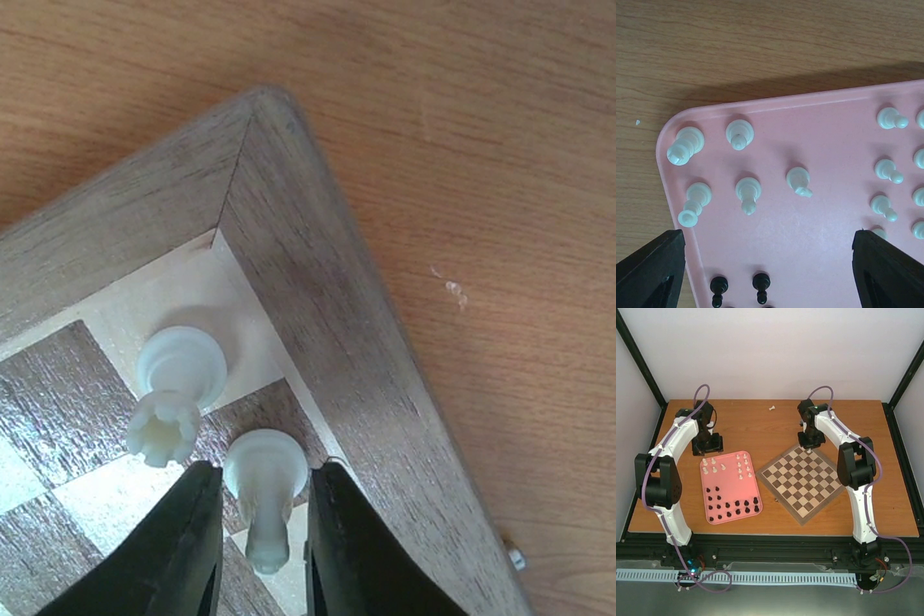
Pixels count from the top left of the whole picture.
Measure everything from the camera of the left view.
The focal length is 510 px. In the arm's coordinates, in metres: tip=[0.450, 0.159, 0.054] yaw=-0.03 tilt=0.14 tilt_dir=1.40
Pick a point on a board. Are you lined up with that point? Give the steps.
Board: at (292, 235)
Where the gripper would land: (270, 490)
Gap right in the image ≈ 0.004 m
Gap up in the image ≈ 0.046 m
Image right, in the arm's axes = (cos(yaw), sin(yaw)) = (cos(-0.03), sin(-0.03)) = (1.000, -0.030)
Image up, in the arm's axes = (-sin(yaw), cos(yaw)) = (0.030, 1.000)
Move = gap right × image right + gap up × image up = 0.004 × (1.000, -0.030) + 0.046 × (0.030, 1.000) = (0.005, 0.046) m
Target = tip + move = (0.450, 0.159) + (0.005, 0.046) = (0.455, 0.205) m
Length of the move = √(0.005² + 0.046²) = 0.046 m
Lined up (within 0.02 m)? 0.046 ≥ 0.02, so no
